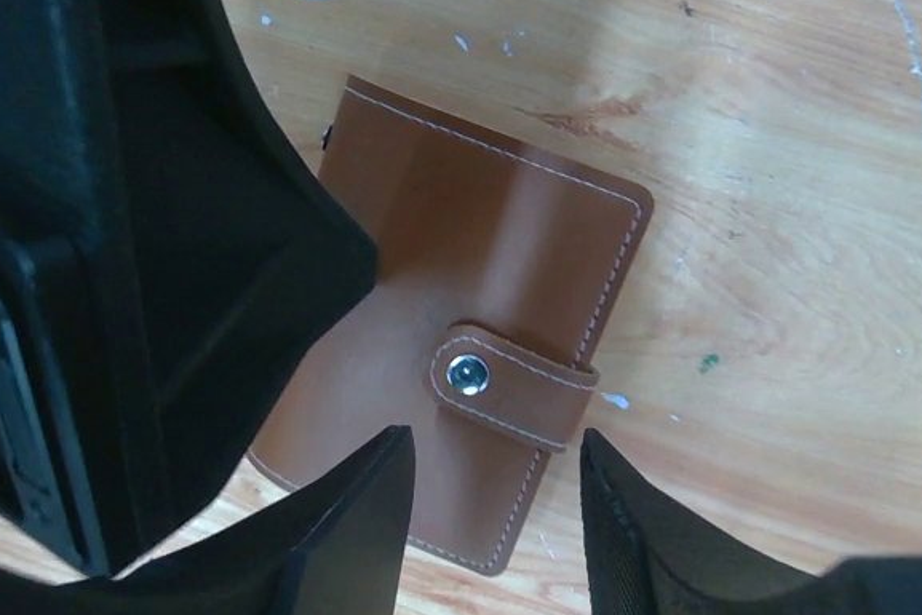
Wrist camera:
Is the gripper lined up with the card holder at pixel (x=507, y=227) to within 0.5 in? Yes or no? No.
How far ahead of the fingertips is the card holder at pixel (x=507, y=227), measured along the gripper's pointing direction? 39 mm.
